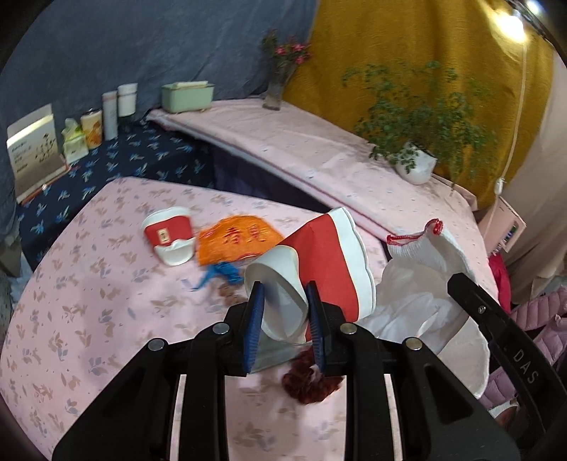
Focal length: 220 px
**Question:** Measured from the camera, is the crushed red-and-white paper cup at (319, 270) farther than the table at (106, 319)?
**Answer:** No.

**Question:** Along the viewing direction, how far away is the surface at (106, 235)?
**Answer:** 0.300 metres.

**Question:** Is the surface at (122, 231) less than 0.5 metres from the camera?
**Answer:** Yes.

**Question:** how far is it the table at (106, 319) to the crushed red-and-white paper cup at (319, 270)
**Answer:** 0.287 metres.

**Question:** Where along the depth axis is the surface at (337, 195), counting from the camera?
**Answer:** 0.490 metres.

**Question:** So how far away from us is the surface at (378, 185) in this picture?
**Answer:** 0.608 metres.

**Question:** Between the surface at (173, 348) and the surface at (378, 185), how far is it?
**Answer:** 0.657 metres.

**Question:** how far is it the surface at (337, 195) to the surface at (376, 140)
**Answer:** 0.345 metres.

